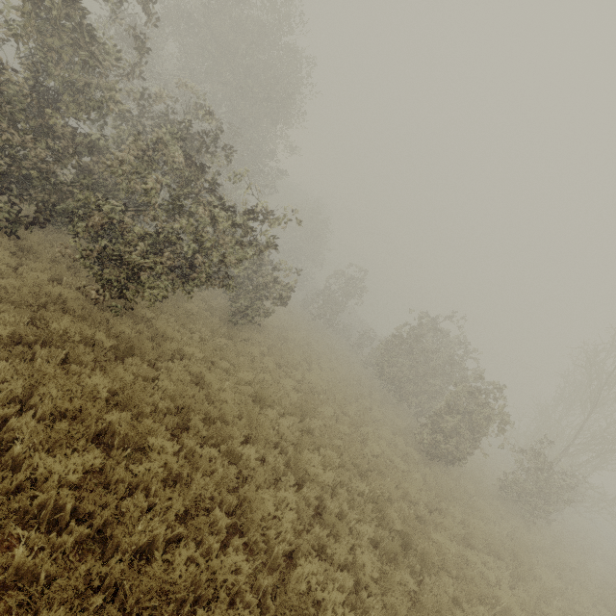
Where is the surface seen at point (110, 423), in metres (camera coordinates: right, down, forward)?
(-3.56, 2.07, 5.55)

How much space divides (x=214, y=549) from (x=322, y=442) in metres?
4.88

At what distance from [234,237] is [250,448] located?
5648 millimetres

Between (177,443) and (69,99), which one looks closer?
(177,443)

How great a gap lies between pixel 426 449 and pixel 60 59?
18.5 meters

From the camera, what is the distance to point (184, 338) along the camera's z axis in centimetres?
994

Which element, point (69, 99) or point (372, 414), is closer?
point (69, 99)

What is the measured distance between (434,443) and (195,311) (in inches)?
473

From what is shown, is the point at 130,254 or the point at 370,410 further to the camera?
the point at 370,410

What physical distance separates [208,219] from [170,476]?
19.8 feet

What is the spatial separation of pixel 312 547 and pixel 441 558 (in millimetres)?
4099

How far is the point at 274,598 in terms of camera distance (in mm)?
4711

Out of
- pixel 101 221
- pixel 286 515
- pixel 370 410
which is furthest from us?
pixel 370 410

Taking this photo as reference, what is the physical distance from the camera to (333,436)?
34.2ft

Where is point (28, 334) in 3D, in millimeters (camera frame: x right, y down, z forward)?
(-5106, 483, 5625)

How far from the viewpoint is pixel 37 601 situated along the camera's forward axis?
2982mm

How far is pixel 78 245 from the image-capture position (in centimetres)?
781

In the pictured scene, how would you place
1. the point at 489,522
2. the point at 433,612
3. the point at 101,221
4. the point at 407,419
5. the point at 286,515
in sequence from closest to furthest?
1. the point at 286,515
2. the point at 433,612
3. the point at 101,221
4. the point at 489,522
5. the point at 407,419

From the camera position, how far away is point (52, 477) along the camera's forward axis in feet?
12.7

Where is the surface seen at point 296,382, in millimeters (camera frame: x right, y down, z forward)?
(-467, 3147, 12992)

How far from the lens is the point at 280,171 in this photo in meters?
24.8

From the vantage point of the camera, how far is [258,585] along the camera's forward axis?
14.8ft

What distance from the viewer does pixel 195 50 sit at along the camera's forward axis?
21.2 metres
